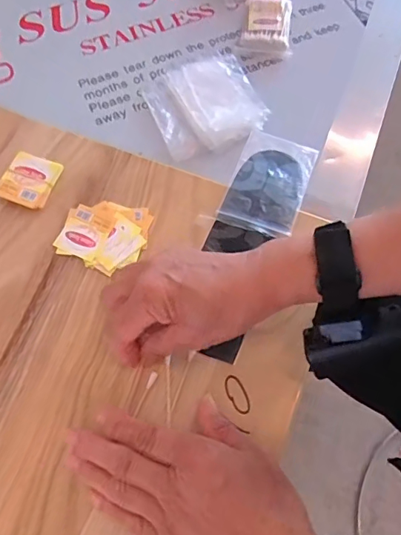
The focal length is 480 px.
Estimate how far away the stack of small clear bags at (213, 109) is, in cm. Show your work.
Edge pixels: (157, 128), (250, 83)
Actual span ≈ 11.2 cm
Span in the image = √((250 − 157)² + (128 − 83)²) = 103 px
Depth = focal length × actual span / span in the image = 480 × 11.2 / 103 = 52.2 cm
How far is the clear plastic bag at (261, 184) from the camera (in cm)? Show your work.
Edge pixels: (282, 139), (248, 231)
Actual span ≈ 8.8 cm
Span in the image = √((282 − 248)² + (231 − 139)²) = 98 px
Depth = focal length × actual span / span in the image = 480 × 8.8 / 98 = 43.1 cm
